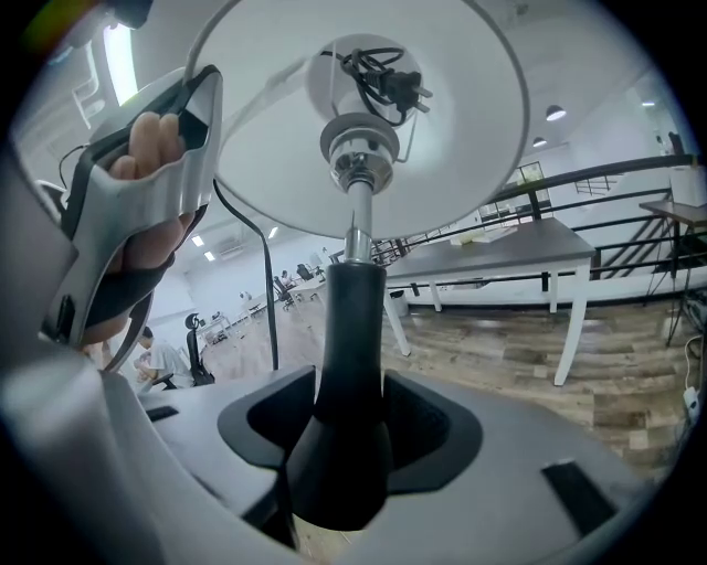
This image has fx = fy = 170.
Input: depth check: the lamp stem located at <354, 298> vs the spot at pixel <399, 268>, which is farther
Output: The spot at pixel <399, 268>.
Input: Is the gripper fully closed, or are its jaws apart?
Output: Jaws apart, around a black object
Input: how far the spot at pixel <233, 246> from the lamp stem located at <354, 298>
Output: I'd say 6187 millimeters.
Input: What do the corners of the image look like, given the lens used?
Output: The corners are dark because of the round fisheye view.
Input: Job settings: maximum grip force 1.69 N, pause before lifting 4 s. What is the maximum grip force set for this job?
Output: 1.69 N
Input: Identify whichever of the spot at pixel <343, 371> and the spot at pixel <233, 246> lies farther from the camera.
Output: The spot at pixel <233, 246> is farther.
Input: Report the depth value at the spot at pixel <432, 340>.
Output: Its depth is about 1380 millimeters.
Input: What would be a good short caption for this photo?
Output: Gripper at a lamp in a bright office
